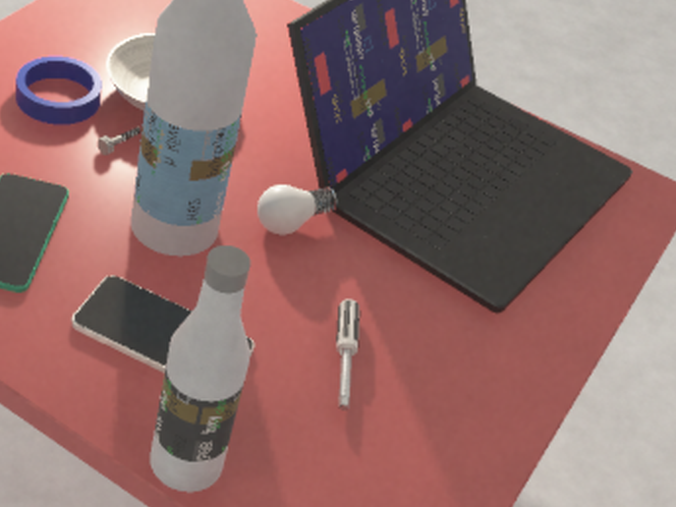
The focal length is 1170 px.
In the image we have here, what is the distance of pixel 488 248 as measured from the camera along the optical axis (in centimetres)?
121.0

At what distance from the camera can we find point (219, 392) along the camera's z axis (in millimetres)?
852

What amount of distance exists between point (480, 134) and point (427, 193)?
0.136 meters

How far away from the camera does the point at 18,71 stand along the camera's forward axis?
1.240 meters

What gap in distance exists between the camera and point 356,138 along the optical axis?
48.71 inches

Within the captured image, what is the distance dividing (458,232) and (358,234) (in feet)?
0.336

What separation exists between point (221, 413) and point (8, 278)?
0.946 ft

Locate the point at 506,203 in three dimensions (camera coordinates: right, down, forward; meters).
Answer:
(0.175, -0.053, 1.269)

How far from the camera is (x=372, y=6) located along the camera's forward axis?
48.23 inches

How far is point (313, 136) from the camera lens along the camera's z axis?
1180 mm

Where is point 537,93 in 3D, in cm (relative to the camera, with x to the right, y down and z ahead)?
(46.7, -38.0, 284.3)

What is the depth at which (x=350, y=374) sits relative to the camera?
1.047 meters

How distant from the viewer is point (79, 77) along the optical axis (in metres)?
1.280

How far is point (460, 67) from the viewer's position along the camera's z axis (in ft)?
4.554

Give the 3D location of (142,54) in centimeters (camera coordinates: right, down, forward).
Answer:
(-22.2, -22.8, 131.6)
